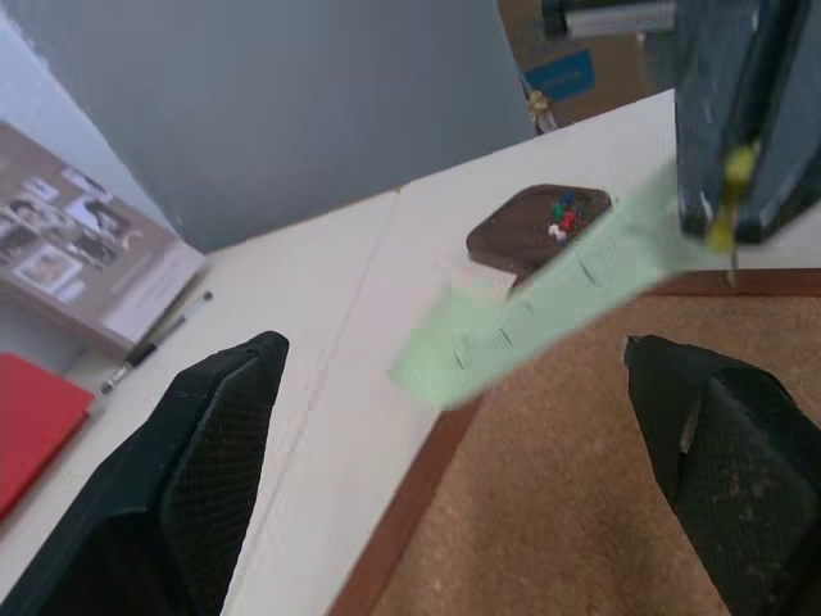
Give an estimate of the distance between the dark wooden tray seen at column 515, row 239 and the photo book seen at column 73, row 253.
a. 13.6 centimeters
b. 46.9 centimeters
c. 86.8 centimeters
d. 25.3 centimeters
b
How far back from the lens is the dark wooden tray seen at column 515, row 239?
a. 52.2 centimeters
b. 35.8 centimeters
b
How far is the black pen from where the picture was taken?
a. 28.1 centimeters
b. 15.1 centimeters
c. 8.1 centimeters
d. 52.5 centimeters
d
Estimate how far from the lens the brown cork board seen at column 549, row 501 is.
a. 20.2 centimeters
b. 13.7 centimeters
a
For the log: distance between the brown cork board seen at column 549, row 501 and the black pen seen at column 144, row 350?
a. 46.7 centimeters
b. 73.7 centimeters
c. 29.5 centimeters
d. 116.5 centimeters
a
